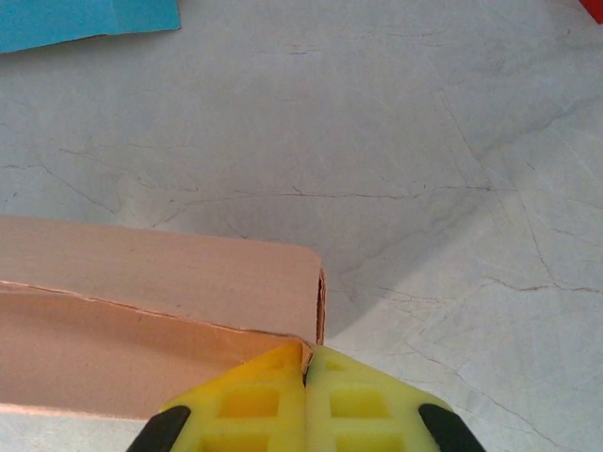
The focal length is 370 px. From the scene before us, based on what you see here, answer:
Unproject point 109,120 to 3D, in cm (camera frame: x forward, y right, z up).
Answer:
(22.4, -11.4, 6.6)

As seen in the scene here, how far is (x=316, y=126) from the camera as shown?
0.203 metres

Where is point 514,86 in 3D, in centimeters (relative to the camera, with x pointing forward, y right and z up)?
(18.8, 11.1, 7.2)

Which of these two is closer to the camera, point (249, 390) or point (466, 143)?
point (249, 390)

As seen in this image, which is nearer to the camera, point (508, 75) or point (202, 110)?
point (508, 75)

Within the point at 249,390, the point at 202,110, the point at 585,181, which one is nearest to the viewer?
the point at 249,390

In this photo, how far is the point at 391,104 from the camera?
0.197 m

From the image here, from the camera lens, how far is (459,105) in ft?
0.629

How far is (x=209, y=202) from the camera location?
21.1 cm

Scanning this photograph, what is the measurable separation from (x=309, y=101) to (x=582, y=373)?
7.62 inches

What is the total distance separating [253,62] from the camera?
8.31 inches

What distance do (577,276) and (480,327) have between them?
5.2 centimetres

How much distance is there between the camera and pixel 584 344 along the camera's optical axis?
177mm

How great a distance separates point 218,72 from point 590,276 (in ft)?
0.731

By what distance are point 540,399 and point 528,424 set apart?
1.3cm

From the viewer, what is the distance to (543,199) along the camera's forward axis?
183 mm

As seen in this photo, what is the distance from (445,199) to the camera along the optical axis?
19.1 cm

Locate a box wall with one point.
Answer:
(141,282)
